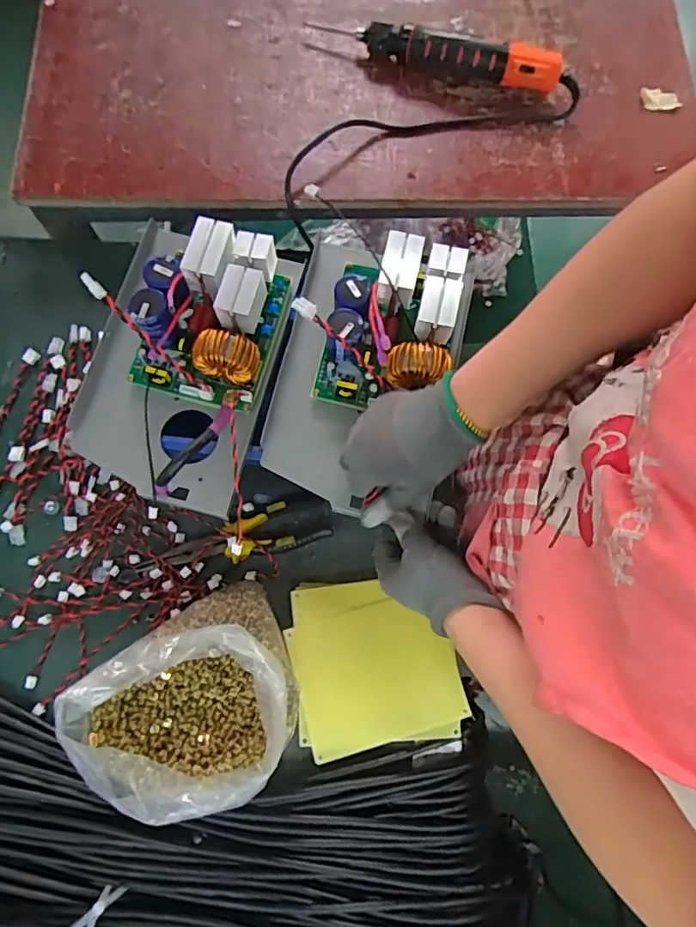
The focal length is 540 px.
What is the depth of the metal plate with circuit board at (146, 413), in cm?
50.3
